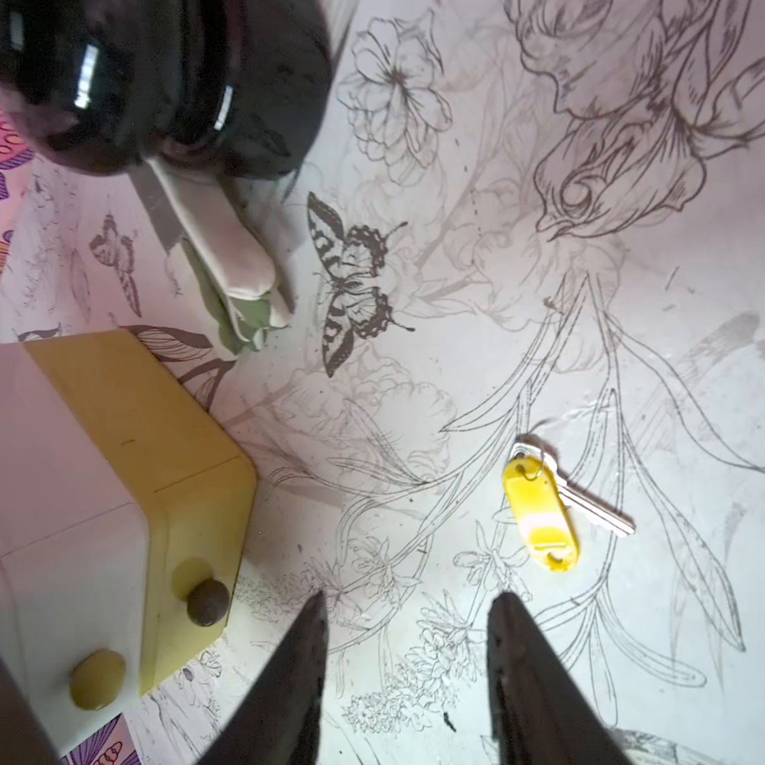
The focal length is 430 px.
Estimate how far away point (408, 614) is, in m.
0.247
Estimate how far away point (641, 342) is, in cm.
15.1
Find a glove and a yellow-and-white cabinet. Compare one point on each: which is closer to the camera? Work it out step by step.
Glove: pixel (220, 225), depth ≈ 20.8 cm
Yellow-and-white cabinet: pixel (94, 463), depth ≈ 26.2 cm
Depths: 20.8 < 26.2
Closer to the camera: glove
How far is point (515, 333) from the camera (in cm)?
17.7
